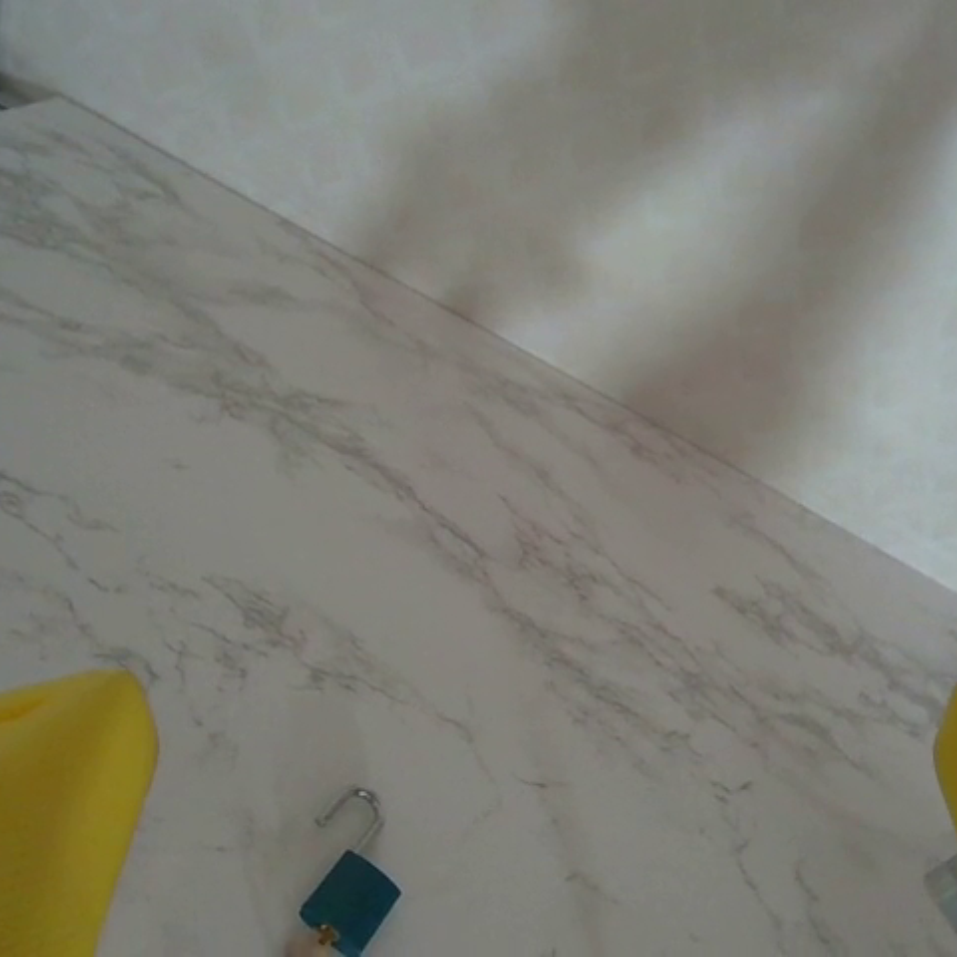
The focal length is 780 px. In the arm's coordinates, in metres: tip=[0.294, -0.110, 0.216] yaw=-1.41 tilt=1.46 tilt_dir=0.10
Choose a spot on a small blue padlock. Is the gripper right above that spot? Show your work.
Small blue padlock: at (349, 898)
Spot straight below the gripper: below the image
Error right in the image ≈ 0.035 m
Error up in the image ≈ 0.063 m
Image right, in the arm's axes = (cos(yaw), sin(yaw)) = (cos(-1.41), sin(-1.41)) = (0.160, -0.987)
Image up, in the arm's axes = (-sin(yaw), cos(yaw)) = (0.987, 0.160)
Move = error right * image right + error up * image up = 0.035 * (0.160, -0.987) + 0.063 * (0.987, 0.160) = (0.068, -0.024) m
Goal = tip + move = (0.294, -0.110) + (0.068, -0.024) = (0.362, -0.134) m
Distance to move = sqrt(0.068^2 + (-0.024)^2) = 0.072 m
Lined up (within 0.02 m)? 0.072 >= 0.02, so no
